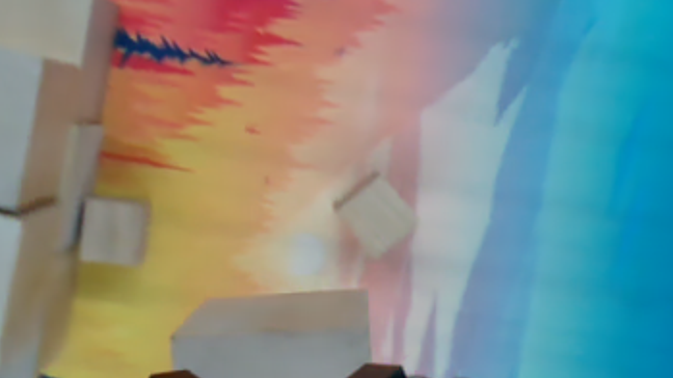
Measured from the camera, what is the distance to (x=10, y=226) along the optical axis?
0.33m

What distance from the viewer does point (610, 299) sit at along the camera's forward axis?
47.1cm

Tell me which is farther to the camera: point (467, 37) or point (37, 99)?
point (467, 37)

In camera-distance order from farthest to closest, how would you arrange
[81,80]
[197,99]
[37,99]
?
[197,99] > [81,80] > [37,99]

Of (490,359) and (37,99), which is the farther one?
(490,359)

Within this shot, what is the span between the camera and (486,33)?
45.4 centimetres

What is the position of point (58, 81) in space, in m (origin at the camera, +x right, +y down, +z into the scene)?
(-0.115, -0.044, 0.354)

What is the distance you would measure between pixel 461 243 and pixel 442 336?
50 mm

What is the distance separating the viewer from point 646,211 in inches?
18.42

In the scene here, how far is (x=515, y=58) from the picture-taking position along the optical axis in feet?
1.50

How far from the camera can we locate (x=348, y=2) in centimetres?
44.8

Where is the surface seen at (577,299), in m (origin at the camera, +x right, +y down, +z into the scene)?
(0.126, 0.058, 0.470)

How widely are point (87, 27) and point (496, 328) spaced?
0.26 meters

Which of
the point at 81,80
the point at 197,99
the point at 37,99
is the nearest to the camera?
the point at 37,99

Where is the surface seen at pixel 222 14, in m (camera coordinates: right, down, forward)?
(-0.059, -0.090, 0.445)

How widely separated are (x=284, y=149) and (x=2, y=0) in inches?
6.14

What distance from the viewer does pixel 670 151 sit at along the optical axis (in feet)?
1.53

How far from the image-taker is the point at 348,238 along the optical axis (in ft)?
1.51

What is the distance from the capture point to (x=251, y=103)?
450 millimetres

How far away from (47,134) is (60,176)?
0.04m

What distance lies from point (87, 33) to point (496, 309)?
0.825 feet

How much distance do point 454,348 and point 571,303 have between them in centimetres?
6.6
